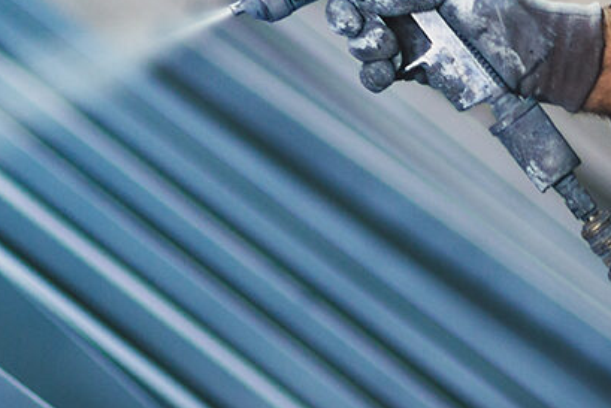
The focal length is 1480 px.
distance camera to the work glove located at (481, 21): 0.834 metres
